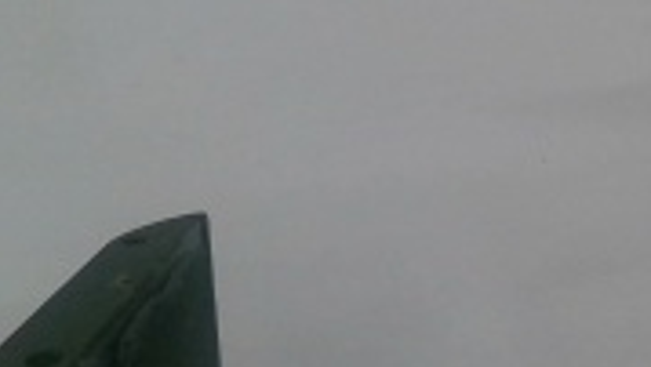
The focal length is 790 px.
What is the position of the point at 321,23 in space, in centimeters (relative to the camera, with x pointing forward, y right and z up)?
(24.9, 0.0, 4.8)

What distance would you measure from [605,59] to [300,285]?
0.416 ft

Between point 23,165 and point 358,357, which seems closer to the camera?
point 358,357

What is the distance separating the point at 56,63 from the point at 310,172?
81 millimetres

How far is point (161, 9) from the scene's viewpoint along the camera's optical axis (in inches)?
9.84

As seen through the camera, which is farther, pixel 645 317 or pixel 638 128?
pixel 638 128

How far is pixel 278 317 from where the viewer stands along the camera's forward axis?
176 mm

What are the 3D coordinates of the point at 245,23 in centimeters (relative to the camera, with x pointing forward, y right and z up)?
(24.7, -2.3, 4.8)

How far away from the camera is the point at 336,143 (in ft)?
0.699

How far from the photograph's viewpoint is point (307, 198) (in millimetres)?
200

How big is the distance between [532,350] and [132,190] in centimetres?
10.4

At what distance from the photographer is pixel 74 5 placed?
0.821 ft

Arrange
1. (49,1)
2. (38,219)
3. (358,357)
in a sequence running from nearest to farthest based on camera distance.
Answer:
1. (358,357)
2. (38,219)
3. (49,1)

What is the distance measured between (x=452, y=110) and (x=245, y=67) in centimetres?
6.0

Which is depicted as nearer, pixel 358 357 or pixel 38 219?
pixel 358 357

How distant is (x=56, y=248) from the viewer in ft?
0.617

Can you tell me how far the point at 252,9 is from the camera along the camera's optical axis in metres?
0.252

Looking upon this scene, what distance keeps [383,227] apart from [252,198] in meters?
0.033

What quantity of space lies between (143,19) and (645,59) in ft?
0.505

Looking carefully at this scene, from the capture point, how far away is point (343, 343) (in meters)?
0.172

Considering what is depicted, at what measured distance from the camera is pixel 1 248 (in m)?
0.188

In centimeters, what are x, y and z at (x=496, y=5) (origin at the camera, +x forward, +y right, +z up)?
(25.8, 5.6, 5.8)

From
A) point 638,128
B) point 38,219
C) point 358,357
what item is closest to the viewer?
point 358,357
